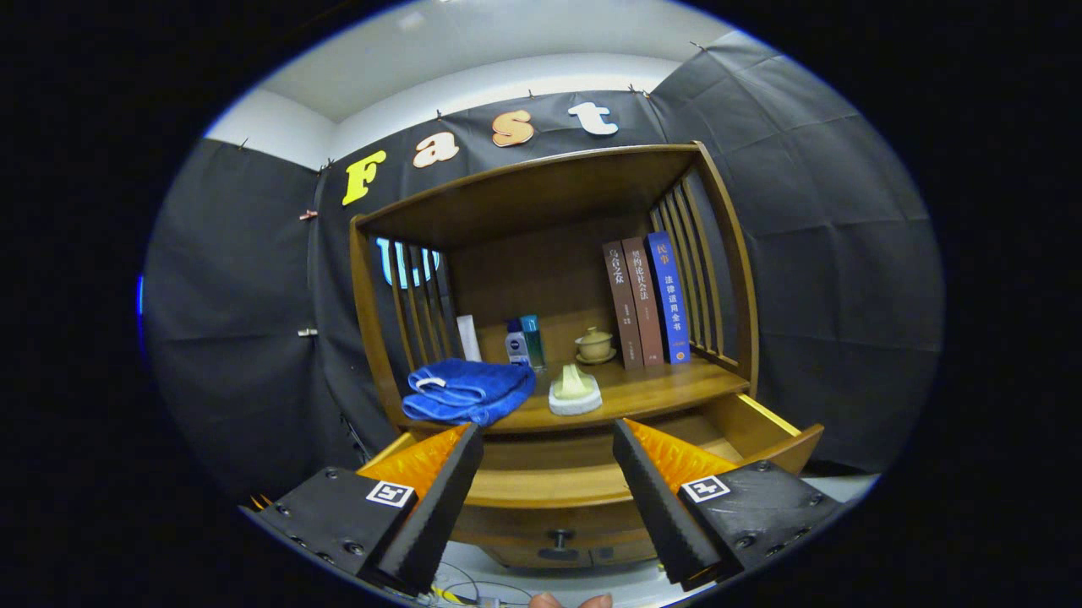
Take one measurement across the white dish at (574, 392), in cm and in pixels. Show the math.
True size: about 7.0 cm
Opposite edges: (548, 393), (597, 385)
Size in the image = sqrt((597 - 548)^2 + (393 - 385)^2) = 50 px
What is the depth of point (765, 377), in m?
0.736
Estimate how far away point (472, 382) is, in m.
0.398
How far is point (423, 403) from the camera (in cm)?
37.1
